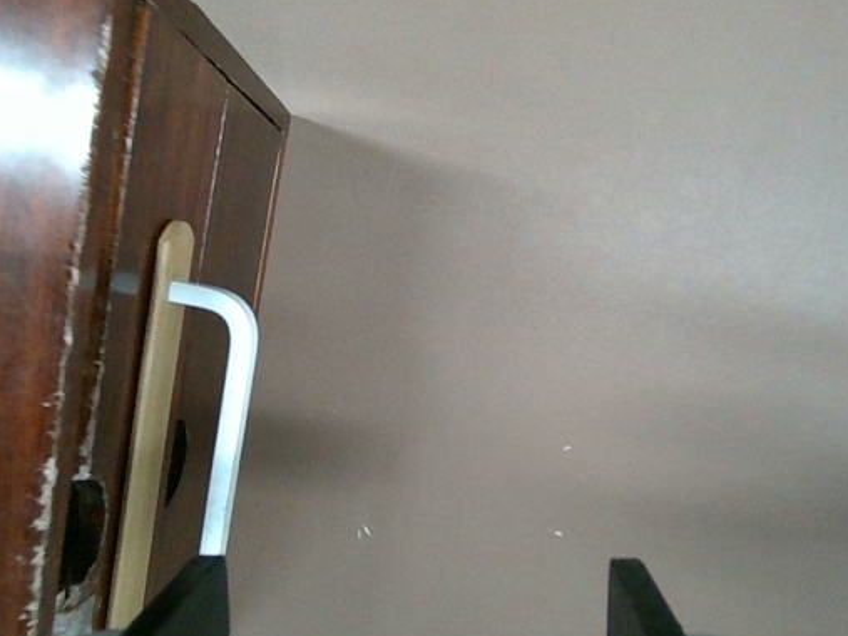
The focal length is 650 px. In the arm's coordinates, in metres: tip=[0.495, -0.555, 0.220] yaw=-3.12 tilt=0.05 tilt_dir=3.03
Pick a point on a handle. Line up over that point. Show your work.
Handle: pixel (228, 424)
Spot straight below the gripper: (422, 415)
Offset right in the picture ≈ -0.070 m
Offset up in the picture ≈ 0.028 m
Picture right, in the arm's axes = (cos(yaw), sin(yaw)) = (cos(-3.12), sin(-3.12)) = (-1.000, -0.022)
Picture up, in the arm's axes = (-sin(yaw), cos(yaw)) = (0.022, -1.000)
Move = offset right · picture right + offset up · picture up = -0.070 · (-1.000, -0.022) + 0.028 · (0.022, -1.000) = (0.071, -0.026) m
Goal = tip + move = (0.495, -0.555) + (0.071, -0.026) = (0.566, -0.581) m
Distance to move = √(0.071² + (-0.026)²) = 0.076 m
Already lined up (within 0.02 m)? 0.076 ≥ 0.02, so no
